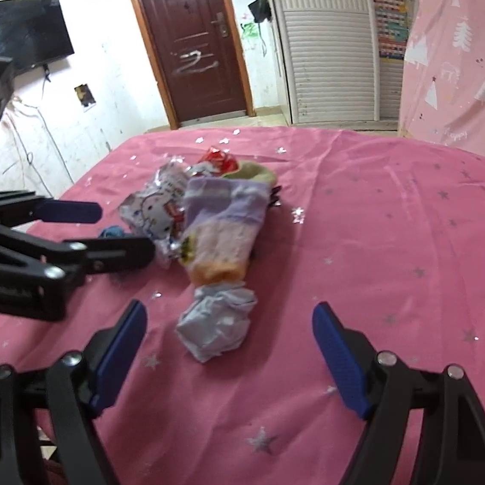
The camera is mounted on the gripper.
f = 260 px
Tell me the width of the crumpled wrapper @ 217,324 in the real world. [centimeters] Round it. Just about 3 centimeters.
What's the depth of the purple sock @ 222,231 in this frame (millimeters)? 145 millimeters, roughly.
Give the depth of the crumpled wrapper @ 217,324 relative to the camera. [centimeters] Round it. The crumpled wrapper @ 217,324 sits about 12 centimeters away.
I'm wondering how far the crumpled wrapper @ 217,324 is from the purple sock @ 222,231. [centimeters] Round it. Roughly 5 centimeters.
